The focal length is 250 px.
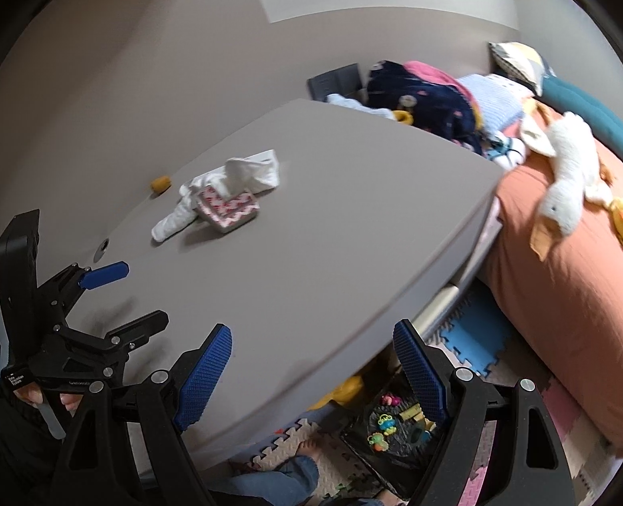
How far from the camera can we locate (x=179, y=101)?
1.254 ft

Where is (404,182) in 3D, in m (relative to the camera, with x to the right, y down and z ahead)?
(0.108, -0.082, 0.263)

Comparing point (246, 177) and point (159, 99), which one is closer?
point (246, 177)

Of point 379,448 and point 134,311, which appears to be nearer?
point 134,311

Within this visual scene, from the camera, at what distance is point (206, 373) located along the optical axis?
85 millimetres

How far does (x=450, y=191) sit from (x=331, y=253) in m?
0.153

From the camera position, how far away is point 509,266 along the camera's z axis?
57.2cm

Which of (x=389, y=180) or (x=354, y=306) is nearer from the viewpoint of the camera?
(x=354, y=306)

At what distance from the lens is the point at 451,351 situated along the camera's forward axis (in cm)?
76.7

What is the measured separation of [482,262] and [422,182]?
625 millimetres

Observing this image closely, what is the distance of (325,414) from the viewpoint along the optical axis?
749 millimetres

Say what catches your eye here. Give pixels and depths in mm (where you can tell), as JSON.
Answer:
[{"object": "white plush goose", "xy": [569, 168]}, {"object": "black trash bag", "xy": [396, 432], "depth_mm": 628}, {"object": "orange cover", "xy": [561, 296]}, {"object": "foam floor mat", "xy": [473, 352], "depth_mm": 731}]

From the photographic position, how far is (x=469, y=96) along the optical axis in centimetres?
42.0

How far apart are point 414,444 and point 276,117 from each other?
40.66 inches

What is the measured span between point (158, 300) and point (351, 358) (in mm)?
242

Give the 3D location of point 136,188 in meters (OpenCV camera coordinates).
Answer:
(-0.385, -0.145, 0.430)

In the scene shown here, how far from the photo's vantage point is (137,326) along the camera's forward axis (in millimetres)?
139

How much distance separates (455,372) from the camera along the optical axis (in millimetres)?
70
